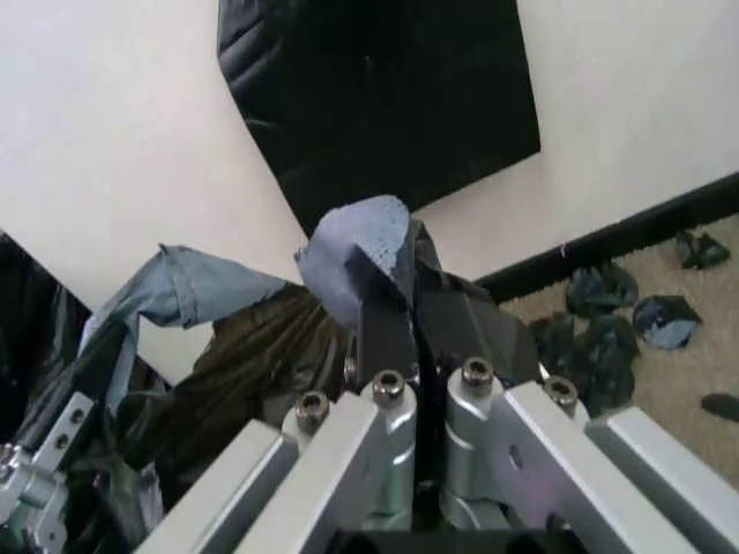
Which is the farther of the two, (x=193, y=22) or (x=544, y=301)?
(x=544, y=301)

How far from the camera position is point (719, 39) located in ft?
1.350

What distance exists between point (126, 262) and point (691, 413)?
31.75 inches

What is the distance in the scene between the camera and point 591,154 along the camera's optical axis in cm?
48.7

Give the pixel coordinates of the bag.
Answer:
(231,369)

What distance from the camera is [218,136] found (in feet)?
1.615

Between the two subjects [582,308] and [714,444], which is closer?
[714,444]

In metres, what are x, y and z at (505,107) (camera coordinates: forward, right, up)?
(0.420, 0.158, 0.145)

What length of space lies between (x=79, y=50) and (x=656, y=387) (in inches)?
30.23

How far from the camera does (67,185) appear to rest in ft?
1.768

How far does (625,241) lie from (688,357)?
149 mm

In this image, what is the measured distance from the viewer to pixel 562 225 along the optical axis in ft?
1.793

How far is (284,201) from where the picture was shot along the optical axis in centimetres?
54.0

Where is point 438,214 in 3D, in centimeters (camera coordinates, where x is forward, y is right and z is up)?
(54.7, 10.6, 7.1)

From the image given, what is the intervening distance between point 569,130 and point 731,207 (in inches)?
10.51

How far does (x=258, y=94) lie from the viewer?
1.421 feet

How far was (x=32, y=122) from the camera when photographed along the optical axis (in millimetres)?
489
